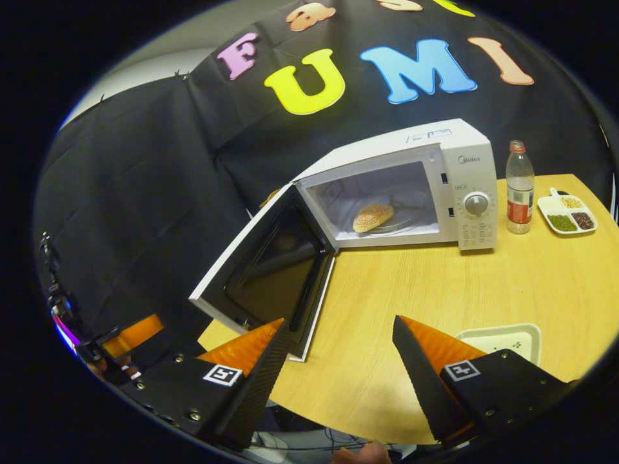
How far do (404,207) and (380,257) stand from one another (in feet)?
0.549

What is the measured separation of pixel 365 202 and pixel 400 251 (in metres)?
0.240

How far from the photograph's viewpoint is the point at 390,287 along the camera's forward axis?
1.209ft

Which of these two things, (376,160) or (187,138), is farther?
(187,138)

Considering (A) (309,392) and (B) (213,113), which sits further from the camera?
(B) (213,113)

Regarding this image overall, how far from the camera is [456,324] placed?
0.227 meters

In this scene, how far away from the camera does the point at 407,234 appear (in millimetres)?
414

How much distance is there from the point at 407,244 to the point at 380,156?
0.244 metres

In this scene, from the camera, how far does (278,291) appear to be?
33.6 cm

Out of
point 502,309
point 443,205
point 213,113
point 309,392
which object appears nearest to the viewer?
point 502,309

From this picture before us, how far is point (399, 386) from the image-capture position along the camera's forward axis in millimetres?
191

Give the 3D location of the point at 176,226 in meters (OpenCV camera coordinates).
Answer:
(-0.800, -0.042, 1.052)

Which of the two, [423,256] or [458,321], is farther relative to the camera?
[423,256]

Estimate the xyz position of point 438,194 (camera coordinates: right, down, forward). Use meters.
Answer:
(0.231, -0.080, 0.318)

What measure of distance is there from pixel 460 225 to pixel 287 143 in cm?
75.8

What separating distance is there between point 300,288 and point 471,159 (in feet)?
1.286

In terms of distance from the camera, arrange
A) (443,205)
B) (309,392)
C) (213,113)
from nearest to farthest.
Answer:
1. (309,392)
2. (443,205)
3. (213,113)

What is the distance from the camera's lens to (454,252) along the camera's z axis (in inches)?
13.65

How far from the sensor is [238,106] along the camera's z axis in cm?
78.6

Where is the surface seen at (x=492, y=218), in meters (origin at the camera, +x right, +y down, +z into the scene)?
(0.306, -0.030, 0.248)

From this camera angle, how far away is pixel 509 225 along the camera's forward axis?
288 millimetres

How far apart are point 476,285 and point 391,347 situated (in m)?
0.190

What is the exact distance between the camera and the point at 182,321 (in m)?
0.934
